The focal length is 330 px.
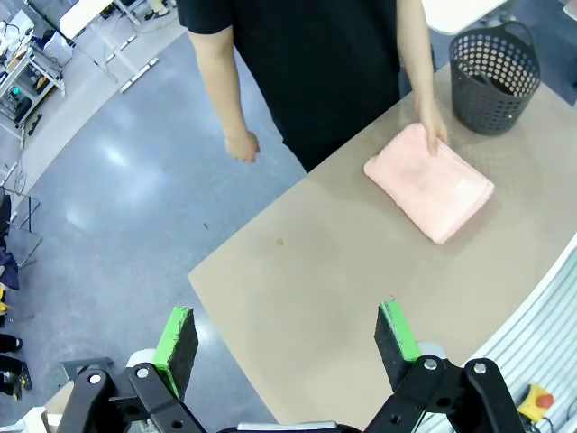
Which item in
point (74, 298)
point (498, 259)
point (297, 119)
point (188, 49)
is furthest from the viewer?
point (188, 49)

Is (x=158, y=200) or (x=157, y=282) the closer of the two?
(x=157, y=282)

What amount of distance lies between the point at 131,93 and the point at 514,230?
124.91 inches

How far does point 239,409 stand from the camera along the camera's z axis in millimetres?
1512

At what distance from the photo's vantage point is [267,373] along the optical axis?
0.698 metres

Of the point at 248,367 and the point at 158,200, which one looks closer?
the point at 248,367

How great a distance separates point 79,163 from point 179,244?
5.211 feet

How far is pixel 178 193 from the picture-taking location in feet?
6.788

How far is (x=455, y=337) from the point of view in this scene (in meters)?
0.609

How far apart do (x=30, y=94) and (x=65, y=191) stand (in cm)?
226.8

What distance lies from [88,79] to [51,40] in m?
1.193

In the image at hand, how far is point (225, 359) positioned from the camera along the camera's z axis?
1.623 meters

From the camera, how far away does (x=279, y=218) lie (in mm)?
826

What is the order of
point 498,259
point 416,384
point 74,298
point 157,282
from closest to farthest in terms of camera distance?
1. point 416,384
2. point 498,259
3. point 157,282
4. point 74,298

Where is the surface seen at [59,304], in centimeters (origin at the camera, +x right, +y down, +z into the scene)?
(-179.8, 65.3, 208.7)

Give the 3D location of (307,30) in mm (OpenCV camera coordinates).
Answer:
(39, -375, 566)

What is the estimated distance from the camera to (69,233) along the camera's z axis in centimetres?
230.3

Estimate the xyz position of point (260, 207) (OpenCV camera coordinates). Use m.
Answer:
(-0.156, -0.077, 1.844)

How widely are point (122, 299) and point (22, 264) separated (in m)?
1.467

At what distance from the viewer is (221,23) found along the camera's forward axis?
519 mm

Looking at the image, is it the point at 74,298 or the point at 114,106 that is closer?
the point at 74,298

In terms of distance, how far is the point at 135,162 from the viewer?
2.323 meters

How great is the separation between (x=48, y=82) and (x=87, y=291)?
345.8cm
